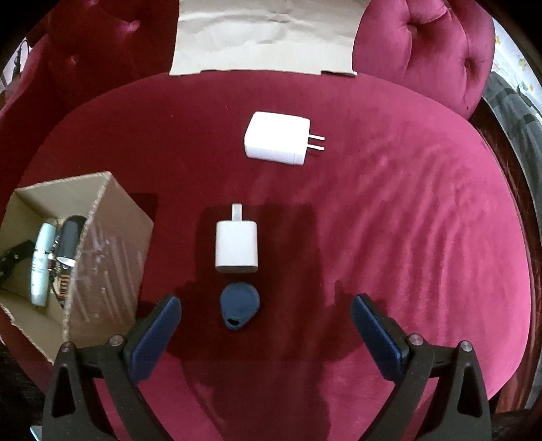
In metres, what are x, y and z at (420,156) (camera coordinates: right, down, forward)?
(0.184, -0.094, 0.189)

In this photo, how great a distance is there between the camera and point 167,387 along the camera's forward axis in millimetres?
111

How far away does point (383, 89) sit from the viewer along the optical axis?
0.244 m

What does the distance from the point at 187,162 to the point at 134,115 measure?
15.2cm

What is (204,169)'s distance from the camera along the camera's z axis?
0.173 meters

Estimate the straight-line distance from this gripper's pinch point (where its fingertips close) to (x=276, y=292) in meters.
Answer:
0.013

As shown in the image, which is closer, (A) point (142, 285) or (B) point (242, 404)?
(B) point (242, 404)

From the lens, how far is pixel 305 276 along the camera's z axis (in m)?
0.145

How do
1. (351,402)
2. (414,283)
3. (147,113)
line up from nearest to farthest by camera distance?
1. (351,402)
2. (414,283)
3. (147,113)

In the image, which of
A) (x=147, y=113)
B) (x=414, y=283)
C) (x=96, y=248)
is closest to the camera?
(x=96, y=248)

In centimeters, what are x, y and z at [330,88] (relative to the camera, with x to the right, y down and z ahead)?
(8.7, -20.2, 22.7)

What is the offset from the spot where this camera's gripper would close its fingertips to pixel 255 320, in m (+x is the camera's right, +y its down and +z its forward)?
(-0.010, 0.022, 0.004)

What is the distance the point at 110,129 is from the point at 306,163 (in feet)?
0.899

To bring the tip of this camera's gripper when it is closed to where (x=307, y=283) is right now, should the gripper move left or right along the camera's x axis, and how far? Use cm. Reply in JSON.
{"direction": "right", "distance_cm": 2.7}

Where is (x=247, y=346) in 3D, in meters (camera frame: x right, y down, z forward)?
(-0.014, 0.076, 0.127)

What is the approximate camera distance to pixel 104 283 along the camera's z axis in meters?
0.092

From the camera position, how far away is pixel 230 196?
0.165 metres

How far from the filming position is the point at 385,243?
0.503ft

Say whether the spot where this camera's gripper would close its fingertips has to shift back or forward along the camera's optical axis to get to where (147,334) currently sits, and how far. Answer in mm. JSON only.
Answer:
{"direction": "back", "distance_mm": 60}

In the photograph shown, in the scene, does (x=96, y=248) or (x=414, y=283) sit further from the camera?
(x=414, y=283)

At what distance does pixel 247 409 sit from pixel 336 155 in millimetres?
226

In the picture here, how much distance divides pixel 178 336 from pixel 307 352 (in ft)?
0.300

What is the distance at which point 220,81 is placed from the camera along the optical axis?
232 mm

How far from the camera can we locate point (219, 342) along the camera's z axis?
12.7 cm

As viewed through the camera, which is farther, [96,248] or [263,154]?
[263,154]

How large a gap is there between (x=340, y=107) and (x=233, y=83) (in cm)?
14.8

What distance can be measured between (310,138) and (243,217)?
0.345 ft
